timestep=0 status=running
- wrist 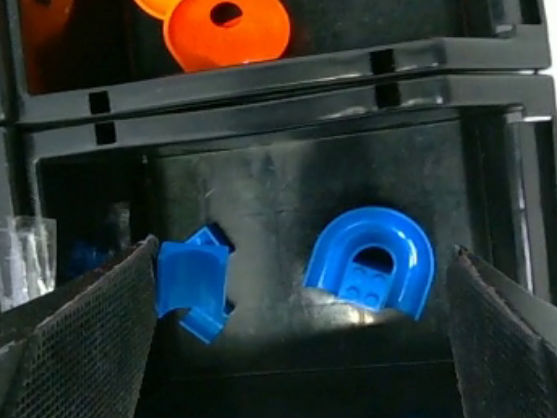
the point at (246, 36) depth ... 0.251 meters
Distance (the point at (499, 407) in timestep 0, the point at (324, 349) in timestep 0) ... 0.169 meters
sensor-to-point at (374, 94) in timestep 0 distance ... 0.181 meters
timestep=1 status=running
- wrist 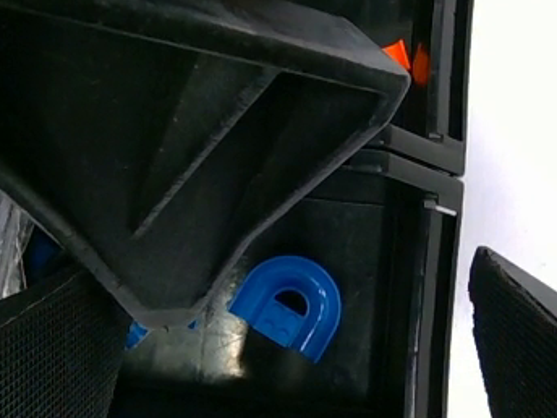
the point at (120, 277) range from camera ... 0.119 meters
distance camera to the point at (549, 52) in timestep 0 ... 0.209 meters
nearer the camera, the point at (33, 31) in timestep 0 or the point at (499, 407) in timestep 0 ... the point at (499, 407) in timestep 0
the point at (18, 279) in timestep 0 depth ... 0.206 meters
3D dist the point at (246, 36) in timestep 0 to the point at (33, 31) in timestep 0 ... 0.079 meters
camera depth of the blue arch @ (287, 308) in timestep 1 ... 0.288 meters
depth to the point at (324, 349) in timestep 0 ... 0.272 meters
